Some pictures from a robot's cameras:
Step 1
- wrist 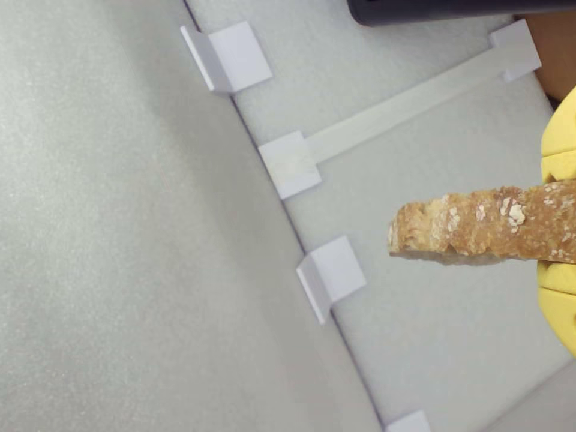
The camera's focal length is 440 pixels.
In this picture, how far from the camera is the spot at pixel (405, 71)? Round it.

approx. 64 centimeters

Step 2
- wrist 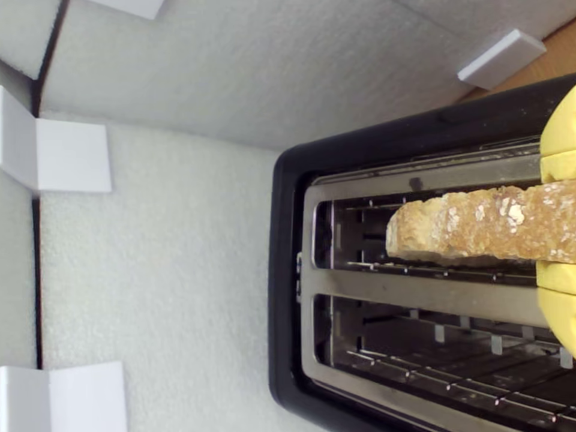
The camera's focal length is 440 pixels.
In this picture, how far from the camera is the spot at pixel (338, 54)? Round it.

approx. 45 centimeters

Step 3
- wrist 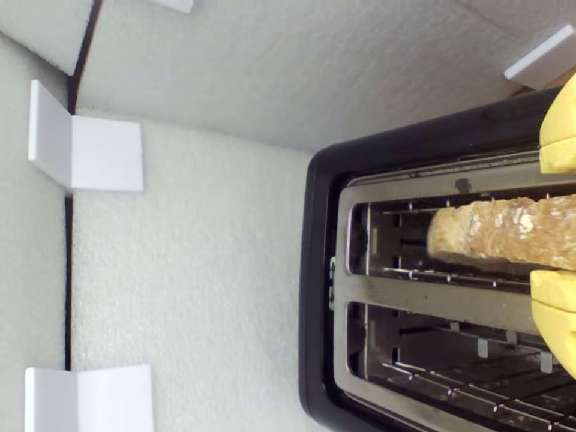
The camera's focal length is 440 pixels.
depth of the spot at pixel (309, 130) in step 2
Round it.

approx. 57 centimeters

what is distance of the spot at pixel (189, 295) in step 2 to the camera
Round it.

approx. 45 centimeters

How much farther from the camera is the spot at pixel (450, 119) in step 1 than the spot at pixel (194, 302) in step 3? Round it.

23 centimeters

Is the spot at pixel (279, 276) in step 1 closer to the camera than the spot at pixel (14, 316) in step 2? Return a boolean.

false

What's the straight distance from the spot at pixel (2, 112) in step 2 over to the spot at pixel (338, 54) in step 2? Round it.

approx. 31 centimeters

